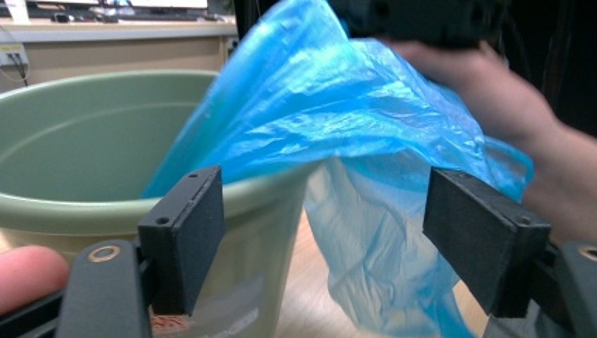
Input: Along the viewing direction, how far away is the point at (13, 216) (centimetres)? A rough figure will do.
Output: 12 cm
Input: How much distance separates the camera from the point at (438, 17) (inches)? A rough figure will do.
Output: 7 in
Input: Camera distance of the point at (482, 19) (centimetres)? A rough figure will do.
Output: 18 cm
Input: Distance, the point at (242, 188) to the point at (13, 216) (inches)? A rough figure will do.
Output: 4 in
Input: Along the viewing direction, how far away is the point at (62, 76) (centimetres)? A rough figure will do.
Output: 136 cm
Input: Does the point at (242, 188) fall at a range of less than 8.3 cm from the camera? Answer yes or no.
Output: no
